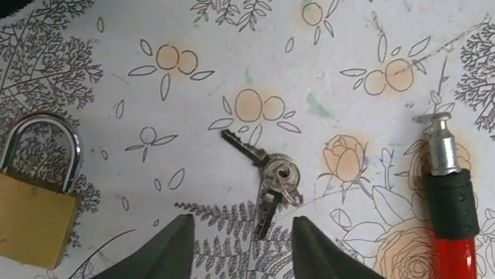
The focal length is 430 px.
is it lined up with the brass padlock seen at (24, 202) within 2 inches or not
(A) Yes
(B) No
(B) No
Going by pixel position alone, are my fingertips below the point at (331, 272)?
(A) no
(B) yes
(A) no
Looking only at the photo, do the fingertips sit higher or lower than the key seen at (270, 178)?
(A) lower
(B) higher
(A) lower
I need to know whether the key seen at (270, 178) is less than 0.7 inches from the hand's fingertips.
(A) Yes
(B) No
(B) No
